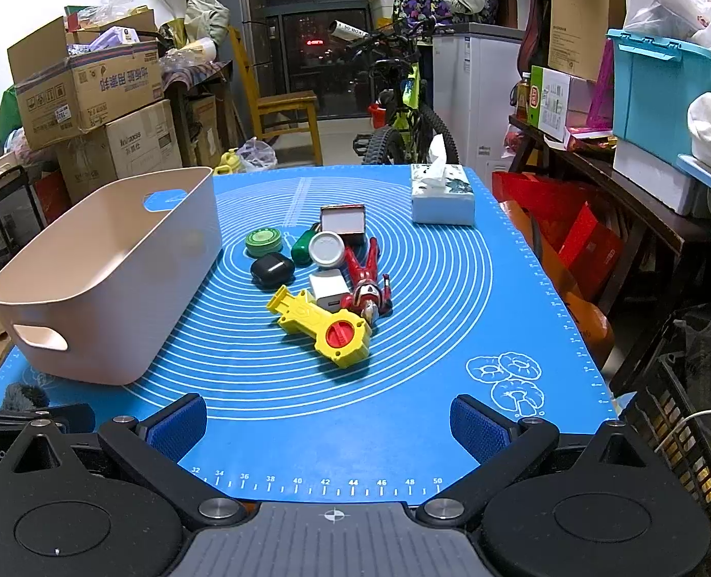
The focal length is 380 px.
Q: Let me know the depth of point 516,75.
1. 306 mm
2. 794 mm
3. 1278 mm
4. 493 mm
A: 3
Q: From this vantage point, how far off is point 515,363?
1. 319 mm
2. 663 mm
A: 1
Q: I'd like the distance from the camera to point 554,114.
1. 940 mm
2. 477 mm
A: 1
